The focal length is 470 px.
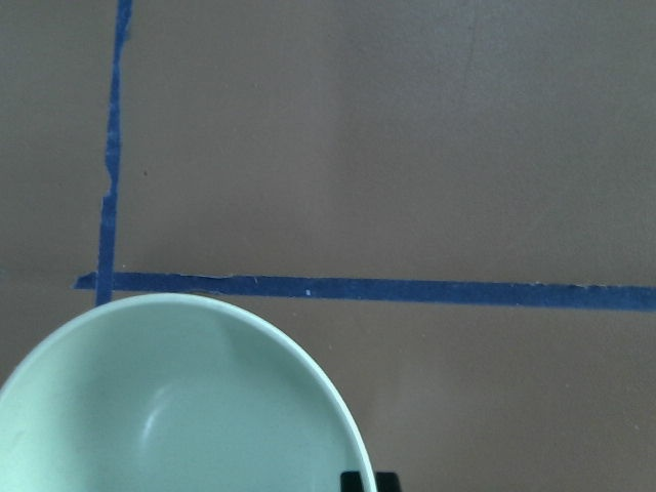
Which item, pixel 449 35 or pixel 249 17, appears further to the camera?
pixel 249 17

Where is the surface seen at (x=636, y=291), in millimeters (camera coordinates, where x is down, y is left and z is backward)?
(19, -125, -193)

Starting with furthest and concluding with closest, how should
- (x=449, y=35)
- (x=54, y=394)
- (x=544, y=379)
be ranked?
(x=449, y=35) → (x=544, y=379) → (x=54, y=394)

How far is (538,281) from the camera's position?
0.20 metres

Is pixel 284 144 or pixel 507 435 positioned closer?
pixel 507 435

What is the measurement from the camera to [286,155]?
0.769ft

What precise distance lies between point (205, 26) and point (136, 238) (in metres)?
0.12

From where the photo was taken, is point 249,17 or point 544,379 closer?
point 544,379

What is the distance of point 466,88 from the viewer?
8.52 inches

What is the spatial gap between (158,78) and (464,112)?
0.531 feet

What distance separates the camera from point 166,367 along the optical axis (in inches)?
7.34

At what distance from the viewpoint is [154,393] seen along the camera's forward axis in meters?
0.19

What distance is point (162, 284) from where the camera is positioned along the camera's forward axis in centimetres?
24.4

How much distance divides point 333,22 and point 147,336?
0.560ft

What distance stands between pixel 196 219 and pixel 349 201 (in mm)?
80

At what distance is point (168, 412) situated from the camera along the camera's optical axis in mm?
191

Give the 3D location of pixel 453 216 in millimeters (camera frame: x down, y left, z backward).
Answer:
(-12, -56, -213)

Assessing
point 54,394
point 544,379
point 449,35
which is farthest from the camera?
point 449,35

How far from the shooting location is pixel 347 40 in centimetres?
23.2

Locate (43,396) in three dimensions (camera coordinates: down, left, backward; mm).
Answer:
(55, 104, -173)

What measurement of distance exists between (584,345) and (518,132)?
3.74 inches

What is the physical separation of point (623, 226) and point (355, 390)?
0.441ft

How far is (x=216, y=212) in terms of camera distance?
241mm
